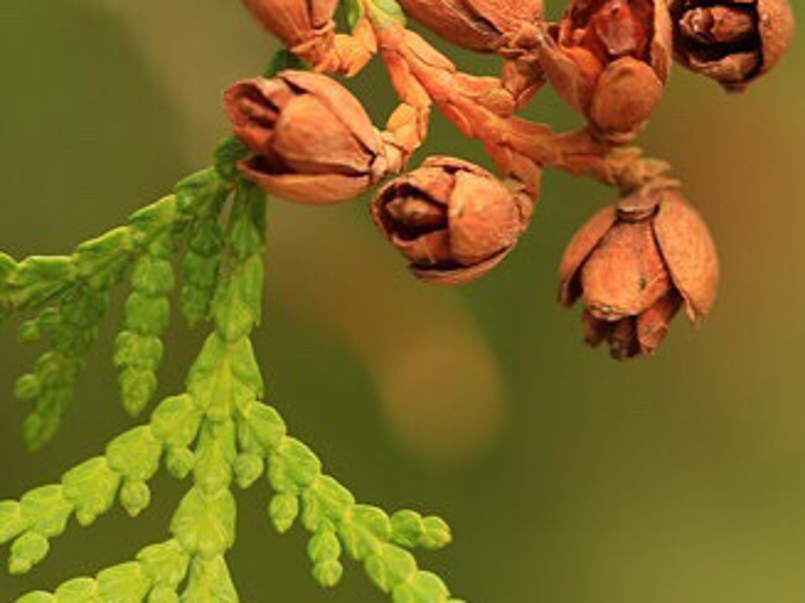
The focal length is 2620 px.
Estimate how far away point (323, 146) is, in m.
0.146
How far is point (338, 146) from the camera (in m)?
0.146
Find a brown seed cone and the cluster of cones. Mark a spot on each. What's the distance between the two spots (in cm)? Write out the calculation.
Brown seed cone: pixel (641, 269), depth ≈ 15.3 cm
Cluster of cones: pixel (515, 25), depth ≈ 15.4 cm
Gap in the image plane ≈ 1.6 cm
Depth gap = 15.4 − 15.3 = 0.1 cm
Distance = √(gap in the image plane² + depth gap²) = √(1.6² + 0.1²) = 1.6 cm
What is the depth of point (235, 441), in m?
0.160
